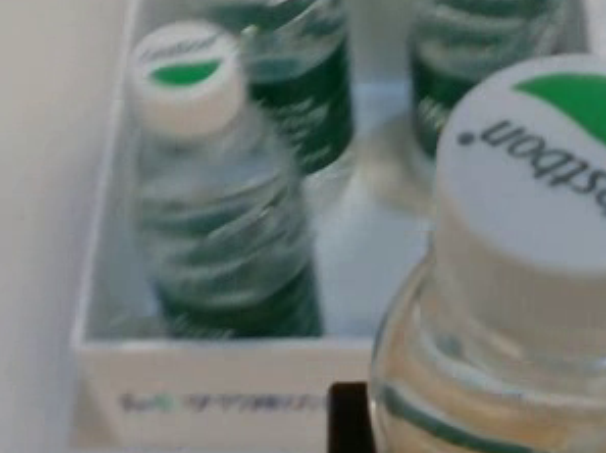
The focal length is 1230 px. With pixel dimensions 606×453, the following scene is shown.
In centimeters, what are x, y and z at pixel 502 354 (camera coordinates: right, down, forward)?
(2.4, 1.5, 14.7)

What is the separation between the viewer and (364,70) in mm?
590

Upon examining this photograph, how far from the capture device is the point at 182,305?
420mm

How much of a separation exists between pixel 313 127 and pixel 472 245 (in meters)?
0.366

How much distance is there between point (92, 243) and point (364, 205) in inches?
5.70

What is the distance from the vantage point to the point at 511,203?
0.453 ft

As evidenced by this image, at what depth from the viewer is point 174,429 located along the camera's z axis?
1.585ft

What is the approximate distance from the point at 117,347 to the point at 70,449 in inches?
3.51

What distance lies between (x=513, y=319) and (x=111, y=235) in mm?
347

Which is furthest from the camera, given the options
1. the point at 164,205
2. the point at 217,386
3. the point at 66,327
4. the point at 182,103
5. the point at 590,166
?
the point at 66,327

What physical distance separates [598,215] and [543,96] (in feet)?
0.063

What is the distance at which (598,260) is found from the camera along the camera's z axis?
0.132 m

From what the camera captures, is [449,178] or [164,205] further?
[164,205]

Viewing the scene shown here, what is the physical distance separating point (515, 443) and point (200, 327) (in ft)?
0.928

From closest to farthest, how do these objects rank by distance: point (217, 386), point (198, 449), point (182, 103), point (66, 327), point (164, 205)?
point (182, 103), point (164, 205), point (217, 386), point (198, 449), point (66, 327)

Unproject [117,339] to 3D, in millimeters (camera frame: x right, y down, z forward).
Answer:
(-71, 44, 474)

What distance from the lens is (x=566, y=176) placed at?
0.458 ft

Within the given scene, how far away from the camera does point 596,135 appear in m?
0.143

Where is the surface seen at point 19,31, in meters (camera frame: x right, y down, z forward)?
(-0.149, -0.103, 0.651)

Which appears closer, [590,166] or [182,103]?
[590,166]

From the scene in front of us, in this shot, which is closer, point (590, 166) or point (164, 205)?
point (590, 166)

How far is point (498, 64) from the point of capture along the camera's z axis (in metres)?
0.456

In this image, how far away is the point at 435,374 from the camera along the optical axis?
156 mm
